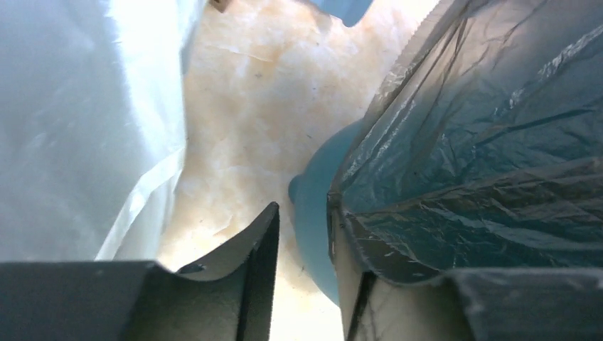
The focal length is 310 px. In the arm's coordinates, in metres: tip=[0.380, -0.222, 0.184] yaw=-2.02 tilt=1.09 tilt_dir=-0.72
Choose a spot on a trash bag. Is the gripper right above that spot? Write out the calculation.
Trash bag: pixel (511, 181)
Where the gripper would land: (228, 213)
Offset right in the image: about 0.084 m
Offset up in the image: about 0.014 m
Image right, in the arm's axes = (cos(yaw), sin(yaw)) = (cos(-2.02), sin(-2.02)) = (-0.434, -0.901)
Image up, in the arm's axes = (-sin(yaw), cos(yaw)) = (0.901, -0.434)
Move = offset right * image right + offset up * image up = 0.084 * (-0.434, -0.901) + 0.014 * (0.901, -0.434) = (-0.024, -0.082) m
Target = tip + move = (0.380, -0.222) + (-0.024, -0.082) = (0.356, -0.304) m
Distance to move = sqrt((-0.024)^2 + (-0.082)^2) = 0.085 m
Lined up (within 0.02 m)? 0.085 >= 0.02, so no
